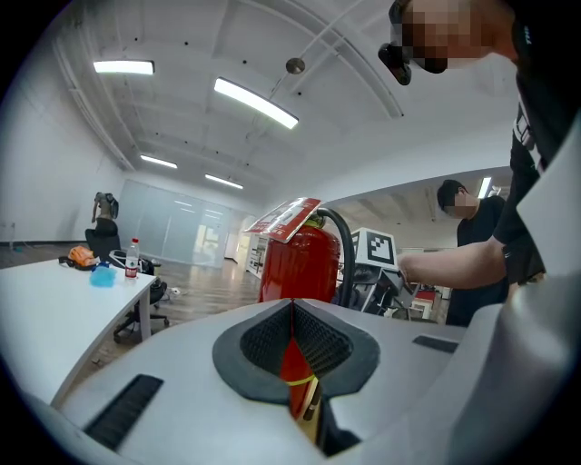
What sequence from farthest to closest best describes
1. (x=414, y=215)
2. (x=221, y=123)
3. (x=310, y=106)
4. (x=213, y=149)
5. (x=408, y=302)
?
(x=414, y=215) → (x=213, y=149) → (x=221, y=123) → (x=310, y=106) → (x=408, y=302)

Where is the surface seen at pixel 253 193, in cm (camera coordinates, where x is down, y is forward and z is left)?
(-164.2, 566.5, 159.2)

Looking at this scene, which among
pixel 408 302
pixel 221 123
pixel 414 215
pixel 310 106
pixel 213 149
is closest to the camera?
pixel 408 302

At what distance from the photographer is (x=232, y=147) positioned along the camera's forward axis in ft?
11.66

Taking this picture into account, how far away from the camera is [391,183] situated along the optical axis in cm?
165.3

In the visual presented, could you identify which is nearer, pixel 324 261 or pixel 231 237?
pixel 324 261

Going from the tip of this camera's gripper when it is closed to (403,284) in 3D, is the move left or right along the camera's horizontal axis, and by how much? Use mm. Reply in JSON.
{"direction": "right", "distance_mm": 178}

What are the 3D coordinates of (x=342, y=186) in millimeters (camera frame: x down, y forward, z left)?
(-852, 2411, -968)

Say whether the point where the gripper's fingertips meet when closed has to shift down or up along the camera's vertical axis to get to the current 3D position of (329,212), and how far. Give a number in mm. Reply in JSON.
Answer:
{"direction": "up", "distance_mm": 85}

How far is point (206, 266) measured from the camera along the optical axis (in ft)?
14.78

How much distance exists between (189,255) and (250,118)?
4.62m

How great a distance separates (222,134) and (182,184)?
2495 millimetres

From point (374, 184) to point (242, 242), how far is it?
5.10m

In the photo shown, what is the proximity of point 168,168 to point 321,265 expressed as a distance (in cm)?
617.5

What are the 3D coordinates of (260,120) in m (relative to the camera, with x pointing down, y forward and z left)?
(-2.514, 2.549, 0.691)

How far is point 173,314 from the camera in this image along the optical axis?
129.1 centimetres

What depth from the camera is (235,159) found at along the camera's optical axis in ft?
13.57

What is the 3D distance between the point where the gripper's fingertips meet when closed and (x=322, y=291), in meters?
0.09

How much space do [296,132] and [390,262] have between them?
3.49 metres

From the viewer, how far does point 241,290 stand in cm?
297.8

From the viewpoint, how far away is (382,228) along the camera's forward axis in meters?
5.55

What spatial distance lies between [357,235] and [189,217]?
5.51 metres

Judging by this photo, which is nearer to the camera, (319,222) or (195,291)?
(319,222)

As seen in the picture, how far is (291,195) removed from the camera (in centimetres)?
385.9

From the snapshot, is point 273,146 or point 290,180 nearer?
point 273,146

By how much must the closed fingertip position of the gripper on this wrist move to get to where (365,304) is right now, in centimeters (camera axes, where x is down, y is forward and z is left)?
(5.3, 6.3, -10.1)

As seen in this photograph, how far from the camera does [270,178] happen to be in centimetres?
495.0
